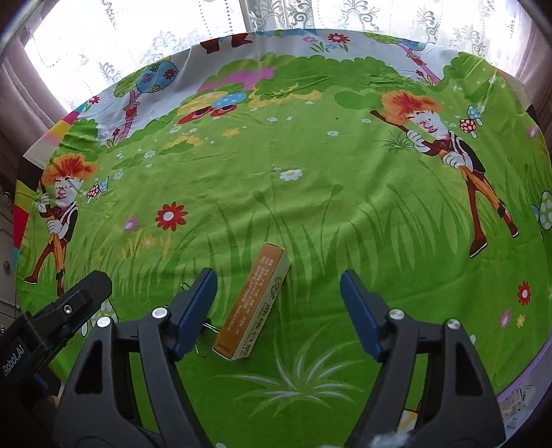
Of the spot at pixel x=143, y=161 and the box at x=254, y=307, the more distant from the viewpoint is the spot at pixel x=143, y=161.
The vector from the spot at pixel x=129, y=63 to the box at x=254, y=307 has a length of 0.626 metres.
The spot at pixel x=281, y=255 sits 0.130 metres from the camera.
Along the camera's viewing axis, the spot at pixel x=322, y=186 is 0.187 metres out.
